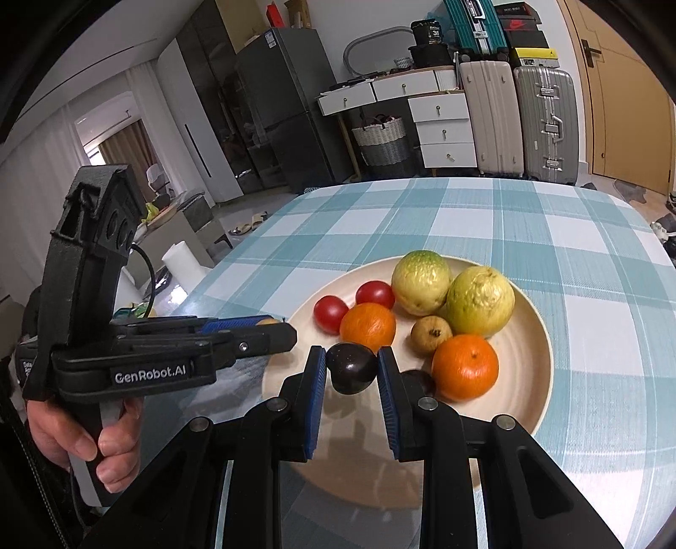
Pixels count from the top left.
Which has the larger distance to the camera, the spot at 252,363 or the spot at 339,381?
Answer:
the spot at 252,363
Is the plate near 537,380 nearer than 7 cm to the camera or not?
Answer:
nope
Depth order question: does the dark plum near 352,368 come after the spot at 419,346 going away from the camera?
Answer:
nope
